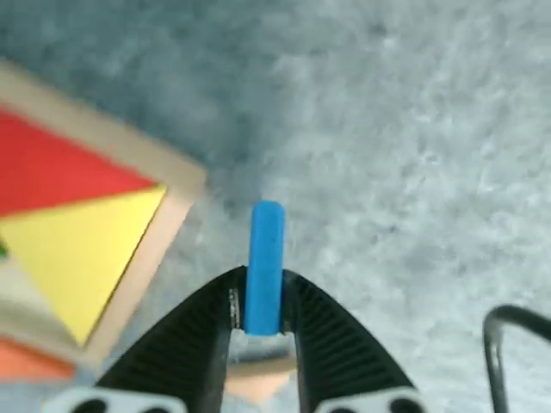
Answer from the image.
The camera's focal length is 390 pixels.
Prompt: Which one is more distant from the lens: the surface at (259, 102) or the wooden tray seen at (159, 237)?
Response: wooden tray seen at (159, 237)

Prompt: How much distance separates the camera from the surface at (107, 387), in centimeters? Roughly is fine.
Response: 8

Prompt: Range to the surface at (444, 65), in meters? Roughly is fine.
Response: 0.11

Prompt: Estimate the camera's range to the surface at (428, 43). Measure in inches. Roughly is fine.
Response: 4

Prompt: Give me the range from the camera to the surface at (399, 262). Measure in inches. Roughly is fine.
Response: 6

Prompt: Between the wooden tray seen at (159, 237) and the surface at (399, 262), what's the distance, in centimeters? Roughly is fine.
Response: 9

